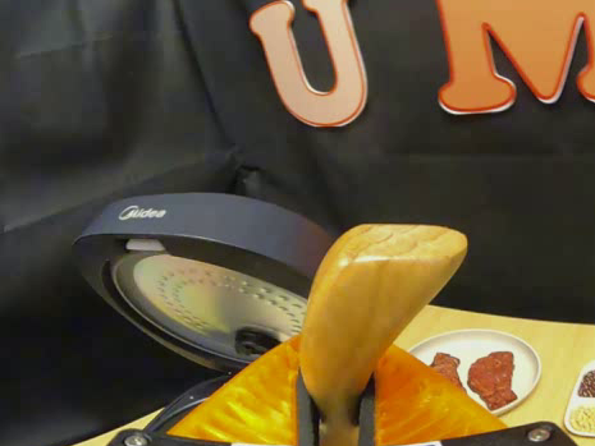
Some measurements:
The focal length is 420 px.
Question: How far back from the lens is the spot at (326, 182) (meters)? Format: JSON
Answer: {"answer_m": 0.830}

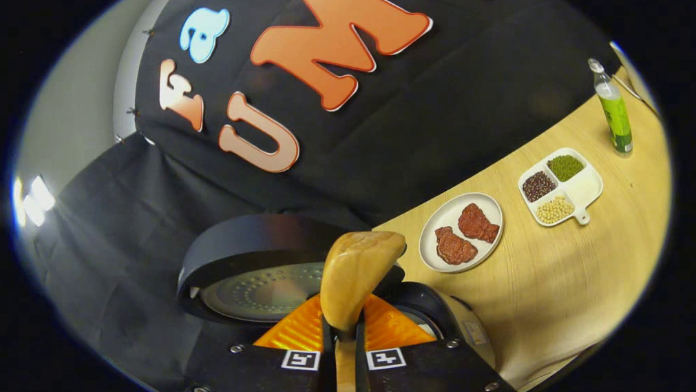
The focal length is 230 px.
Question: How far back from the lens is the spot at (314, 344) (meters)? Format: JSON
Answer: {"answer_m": 0.074}

